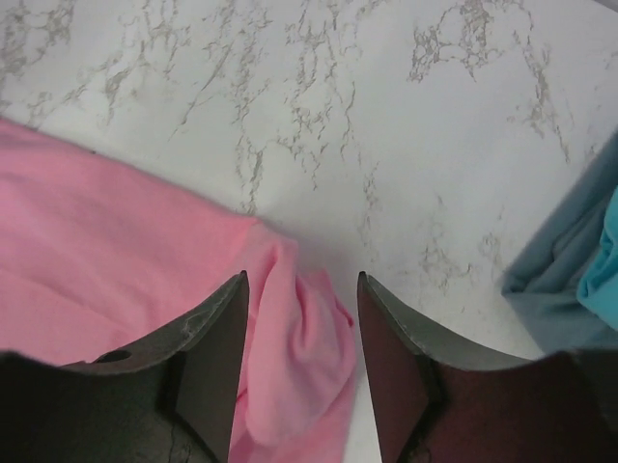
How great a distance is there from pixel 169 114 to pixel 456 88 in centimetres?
24.5

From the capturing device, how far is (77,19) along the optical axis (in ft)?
1.104

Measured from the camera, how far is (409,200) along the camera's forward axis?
0.308 meters

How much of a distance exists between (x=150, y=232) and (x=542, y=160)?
0.329 m

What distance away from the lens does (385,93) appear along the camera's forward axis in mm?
317

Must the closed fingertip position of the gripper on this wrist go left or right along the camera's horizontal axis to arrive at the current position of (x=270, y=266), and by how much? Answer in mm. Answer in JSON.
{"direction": "left", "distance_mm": 21}

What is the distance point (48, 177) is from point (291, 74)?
22.7 centimetres

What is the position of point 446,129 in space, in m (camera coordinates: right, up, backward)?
(0.115, 0.085, -0.312)

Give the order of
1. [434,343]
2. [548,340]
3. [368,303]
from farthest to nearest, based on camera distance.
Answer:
[548,340], [368,303], [434,343]

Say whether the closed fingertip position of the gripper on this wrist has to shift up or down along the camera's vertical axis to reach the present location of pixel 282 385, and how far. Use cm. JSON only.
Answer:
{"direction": "down", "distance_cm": 7.2}

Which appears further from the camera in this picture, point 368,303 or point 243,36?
point 243,36

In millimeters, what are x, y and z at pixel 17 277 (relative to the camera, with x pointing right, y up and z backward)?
(-247, -39, -319)

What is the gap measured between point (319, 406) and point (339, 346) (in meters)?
0.042

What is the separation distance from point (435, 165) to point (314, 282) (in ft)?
0.452

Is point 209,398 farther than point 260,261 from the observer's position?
No

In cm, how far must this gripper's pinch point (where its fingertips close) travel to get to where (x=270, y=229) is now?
15.9

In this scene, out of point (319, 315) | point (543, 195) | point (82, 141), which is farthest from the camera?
point (82, 141)

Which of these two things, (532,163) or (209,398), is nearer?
(209,398)

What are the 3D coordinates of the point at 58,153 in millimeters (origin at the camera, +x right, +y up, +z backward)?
(-215, 68, -323)

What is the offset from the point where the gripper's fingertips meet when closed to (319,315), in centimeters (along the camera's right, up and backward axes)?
(0.9, -3.2, -8.9)

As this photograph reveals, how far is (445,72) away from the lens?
316mm

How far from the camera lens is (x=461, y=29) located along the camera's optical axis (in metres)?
0.318

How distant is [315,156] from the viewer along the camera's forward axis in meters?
0.315

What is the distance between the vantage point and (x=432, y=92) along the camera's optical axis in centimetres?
31.5

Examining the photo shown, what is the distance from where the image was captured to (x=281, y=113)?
0.320 meters

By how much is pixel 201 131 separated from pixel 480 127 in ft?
0.768

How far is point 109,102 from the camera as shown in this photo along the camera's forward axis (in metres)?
0.328
